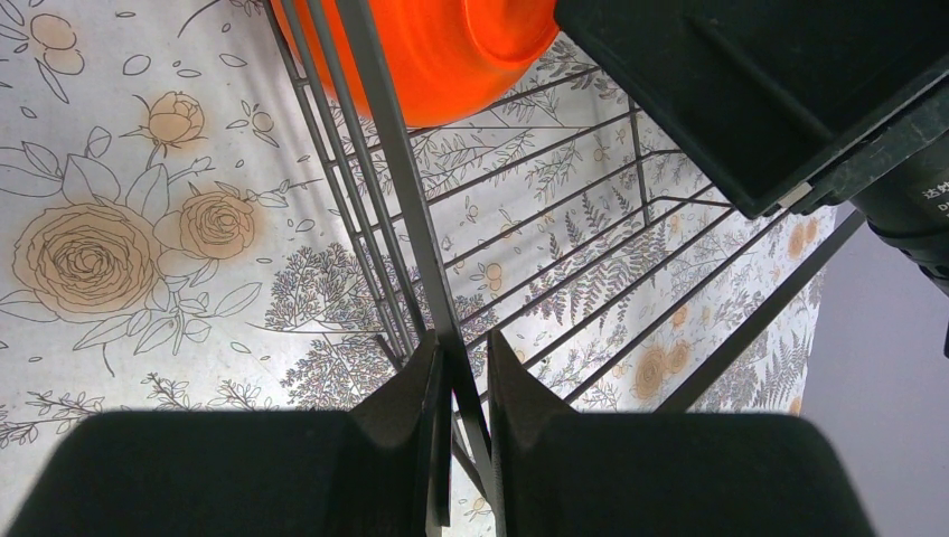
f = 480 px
the orange bowl at pixel (462, 45) sideways correction (cm) = left by 0.2
gripper advance to level with the orange bowl at pixel (462, 45) (cm) = 6.6
